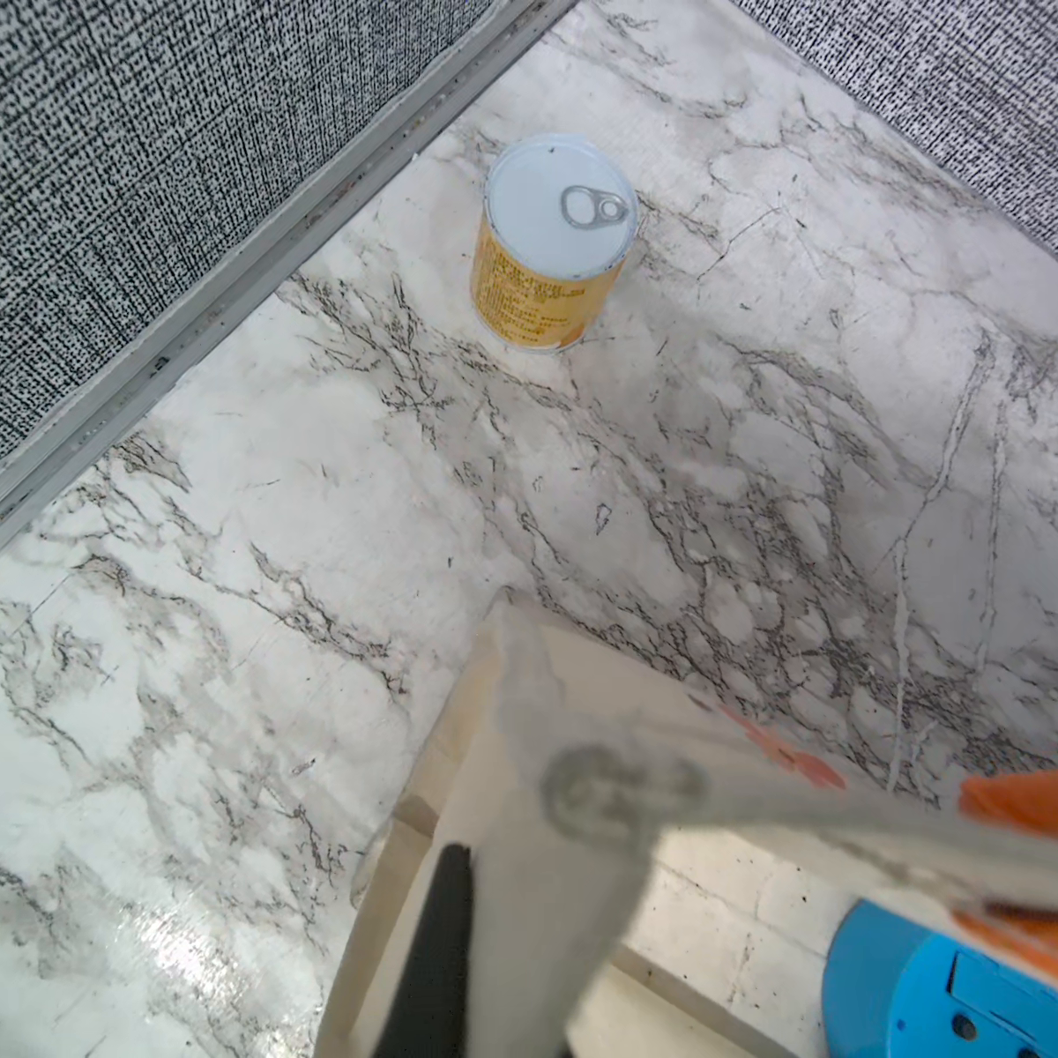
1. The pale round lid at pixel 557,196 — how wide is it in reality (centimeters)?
~7 centimeters
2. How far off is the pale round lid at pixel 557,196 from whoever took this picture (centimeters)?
~28 centimeters
